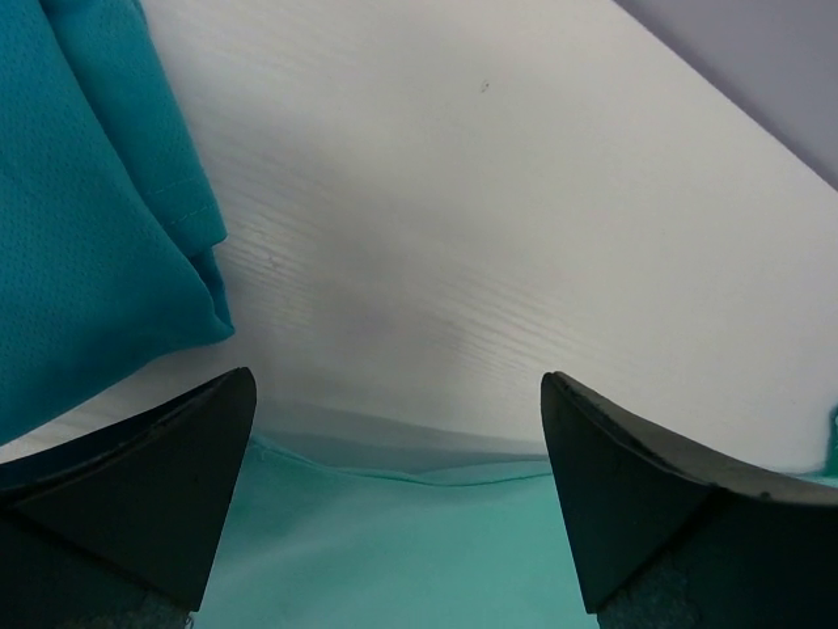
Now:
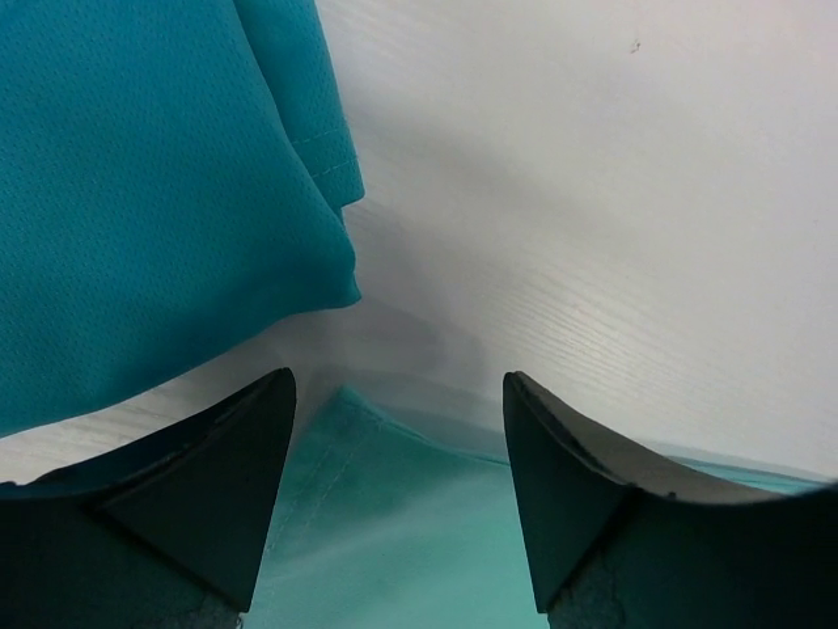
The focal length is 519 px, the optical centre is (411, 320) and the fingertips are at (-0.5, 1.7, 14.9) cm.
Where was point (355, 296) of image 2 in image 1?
[226, 332]
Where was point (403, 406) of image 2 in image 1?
[288, 432]
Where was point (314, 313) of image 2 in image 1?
[186, 352]
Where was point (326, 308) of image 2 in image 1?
[198, 346]
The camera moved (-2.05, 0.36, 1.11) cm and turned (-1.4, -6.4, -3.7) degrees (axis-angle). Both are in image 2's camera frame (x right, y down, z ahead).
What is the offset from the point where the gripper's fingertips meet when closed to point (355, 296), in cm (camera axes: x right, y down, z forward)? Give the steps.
In image 1: (226, 332)
Lens distortion: small
Corrected for the turn = (226, 332) rotated by (1.4, 6.4, 3.7) degrees = (289, 309)
Shift in x = 289 - 355 = -66 px
Pixels from centre = 289 - 411 = -122 px
Depth = (focal length × move right - pixels from centre × move ahead) / shift = (519 × (-2.05) - (-122) × 1.11) / (-66) = (-1063.95 - (-135.42)) / (-66) = -928.53 / (-66) = 14.1 cm
Right of the camera = (x - centre x) × depth / focal length = (355 - 411) × 14.1 / 519 = -1.5 cm
Down from the camera = (y - centre y) × depth / focal length = (296 - 320) × 14.1 / 519 = -0.7 cm
From the fingertips = (right, down, depth) - fingertips = (-1.5, -0.7, 14.1) - (-0.5, 1.7, 14.9) = (-1.0, -2.4, -0.8) cm
If I closed now, would that point be between the fingertips? no
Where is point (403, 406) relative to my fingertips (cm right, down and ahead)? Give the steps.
In image 1: (288, 432)
Lens distortion: small
Corrected for the turn = (288, 432) rotated by (1.4, 6.4, 3.7) degrees = (342, 411)
Shift in x = 342 - 403 = -61 px
Pixels from centre = 342 - 411 = -69 px
Depth = (focal length × move right - pixels from centre × move ahead) / shift = (519 × (-2.05) - (-69) × 1.11) / (-61) = (-1063.95 - (-76.59)) / (-61) = -987.36 / (-61) = 16.2 cm
Right of the camera = (x - centre x) × depth / focal length = (403 - 411) × 16.2 / 519 = -0.2 cm
Down from the camera = (y - centre y) × depth / focal length = (406 - 320) × 16.2 / 519 = 2.7 cm
From the fingertips = (right, down, depth) - fingertips = (-0.2, 2.7, 16.2) - (-0.5, 1.7, 14.9) = (0.3, 1.0, 1.3) cm
If I closed now, would that point be between the fingertips? maybe
